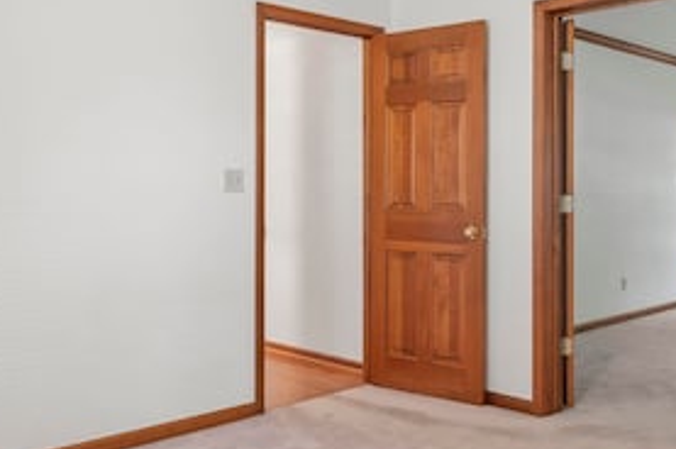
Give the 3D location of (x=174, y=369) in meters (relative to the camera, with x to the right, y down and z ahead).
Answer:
(-0.78, 0.71, 3.97)

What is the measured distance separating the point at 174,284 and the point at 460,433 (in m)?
1.59

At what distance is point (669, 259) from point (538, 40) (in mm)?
4544

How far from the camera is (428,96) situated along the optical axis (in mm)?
4466

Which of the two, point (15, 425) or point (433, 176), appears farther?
point (433, 176)

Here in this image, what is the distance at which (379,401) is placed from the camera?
4429 millimetres

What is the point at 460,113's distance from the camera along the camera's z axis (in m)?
4.32

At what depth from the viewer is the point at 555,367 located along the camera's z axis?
4.08 metres

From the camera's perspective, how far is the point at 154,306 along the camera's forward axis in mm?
3897

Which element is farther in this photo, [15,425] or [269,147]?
[269,147]

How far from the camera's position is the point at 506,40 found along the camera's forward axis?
4169 mm

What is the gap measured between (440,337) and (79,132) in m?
2.22

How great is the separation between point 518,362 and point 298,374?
1573 millimetres

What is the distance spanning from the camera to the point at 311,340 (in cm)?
546

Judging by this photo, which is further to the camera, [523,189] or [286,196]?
[286,196]

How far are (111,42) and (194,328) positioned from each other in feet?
4.74

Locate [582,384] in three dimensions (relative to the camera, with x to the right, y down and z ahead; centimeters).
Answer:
(153, 99, 469)

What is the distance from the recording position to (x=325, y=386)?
4.80 meters

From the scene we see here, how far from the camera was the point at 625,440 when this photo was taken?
3587mm

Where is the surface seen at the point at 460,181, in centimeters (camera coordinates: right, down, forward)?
(71, -25, 433)

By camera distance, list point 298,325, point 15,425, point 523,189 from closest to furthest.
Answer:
point 15,425 → point 523,189 → point 298,325

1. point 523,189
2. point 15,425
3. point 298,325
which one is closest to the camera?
point 15,425

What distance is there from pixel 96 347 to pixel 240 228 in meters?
0.92
